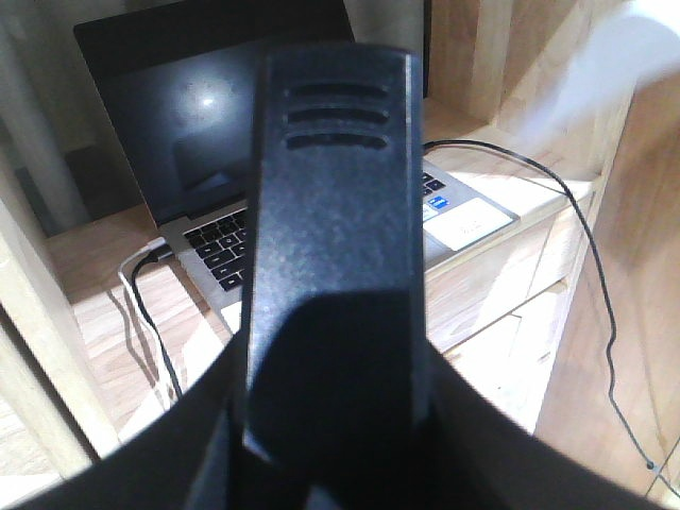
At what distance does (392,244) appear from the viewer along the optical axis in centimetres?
8.7

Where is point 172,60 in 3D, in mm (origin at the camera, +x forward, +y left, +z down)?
(565, 166, -184)

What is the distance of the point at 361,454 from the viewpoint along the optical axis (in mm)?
76

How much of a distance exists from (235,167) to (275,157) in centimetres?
53.3

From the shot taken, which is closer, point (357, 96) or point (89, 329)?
point (357, 96)

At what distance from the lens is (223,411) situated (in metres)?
0.081

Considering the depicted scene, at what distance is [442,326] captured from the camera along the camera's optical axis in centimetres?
58.2

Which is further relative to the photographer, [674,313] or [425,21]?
[425,21]

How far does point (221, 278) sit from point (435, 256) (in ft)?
0.683

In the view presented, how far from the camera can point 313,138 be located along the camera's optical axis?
0.297 ft

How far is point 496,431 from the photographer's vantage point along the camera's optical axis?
7.5 centimetres

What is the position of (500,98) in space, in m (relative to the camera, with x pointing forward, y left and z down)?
(0.697, -0.230, -0.177)

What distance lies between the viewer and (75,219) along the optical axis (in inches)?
26.78

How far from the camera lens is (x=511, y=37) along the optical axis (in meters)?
0.643

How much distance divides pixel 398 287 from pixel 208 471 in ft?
0.127

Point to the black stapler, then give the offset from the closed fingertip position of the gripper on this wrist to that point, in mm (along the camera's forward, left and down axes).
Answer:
(334,243), offset (-34, -1, -28)

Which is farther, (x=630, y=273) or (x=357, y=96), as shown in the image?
(x=630, y=273)
